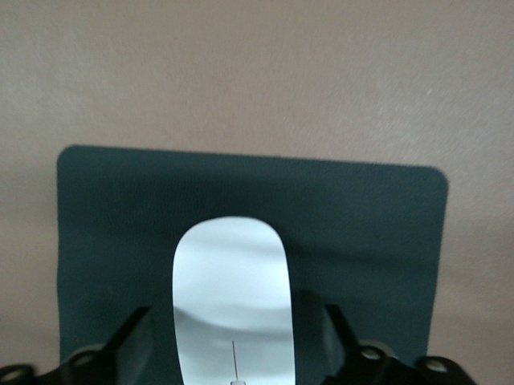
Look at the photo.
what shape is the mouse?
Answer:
a long rounded oval
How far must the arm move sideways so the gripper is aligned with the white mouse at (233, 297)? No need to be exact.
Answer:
Roughly 3 millimetres left for the white mouse at (233, 297).
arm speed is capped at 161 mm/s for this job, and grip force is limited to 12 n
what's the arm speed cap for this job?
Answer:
161 mm/s
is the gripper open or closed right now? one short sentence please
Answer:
the gripper is open.
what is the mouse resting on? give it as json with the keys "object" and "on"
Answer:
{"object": "mouse", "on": "dark mouse pad"}
